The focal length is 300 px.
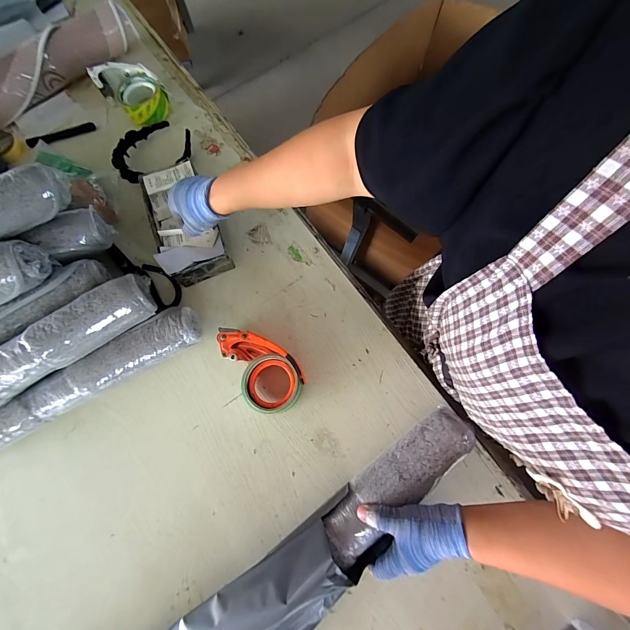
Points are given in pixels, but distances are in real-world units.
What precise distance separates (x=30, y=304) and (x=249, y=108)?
172.3 centimetres

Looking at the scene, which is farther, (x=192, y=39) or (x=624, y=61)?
(x=192, y=39)

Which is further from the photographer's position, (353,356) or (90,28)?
(90,28)

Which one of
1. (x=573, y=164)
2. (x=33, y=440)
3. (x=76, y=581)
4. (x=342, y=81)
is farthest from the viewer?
(x=342, y=81)

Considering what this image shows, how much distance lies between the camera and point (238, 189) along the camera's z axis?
404mm

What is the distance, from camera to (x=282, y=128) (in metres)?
1.854

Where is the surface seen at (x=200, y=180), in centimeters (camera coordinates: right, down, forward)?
(-16.8, -19.6, 44.3)

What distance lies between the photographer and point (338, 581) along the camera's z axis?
346mm

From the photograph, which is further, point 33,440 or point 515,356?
point 33,440

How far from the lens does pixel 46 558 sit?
0.436 meters

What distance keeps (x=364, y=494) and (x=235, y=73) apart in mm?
2098

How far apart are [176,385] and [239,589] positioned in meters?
0.294

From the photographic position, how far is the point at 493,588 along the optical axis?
16.26 inches

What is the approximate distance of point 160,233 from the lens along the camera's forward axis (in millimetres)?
518

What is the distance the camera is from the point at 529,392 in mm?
230

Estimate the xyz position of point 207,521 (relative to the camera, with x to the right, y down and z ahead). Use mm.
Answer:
(-162, 310, 454)

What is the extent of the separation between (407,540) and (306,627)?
0.178 metres

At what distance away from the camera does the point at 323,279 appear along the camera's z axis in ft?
1.792

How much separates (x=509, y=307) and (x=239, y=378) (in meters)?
0.405

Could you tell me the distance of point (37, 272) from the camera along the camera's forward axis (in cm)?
41.8

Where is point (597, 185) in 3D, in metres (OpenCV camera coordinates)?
(0.150, -0.069, 0.161)

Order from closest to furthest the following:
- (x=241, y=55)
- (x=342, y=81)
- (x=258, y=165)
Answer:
(x=258, y=165) → (x=342, y=81) → (x=241, y=55)

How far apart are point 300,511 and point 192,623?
0.176 metres
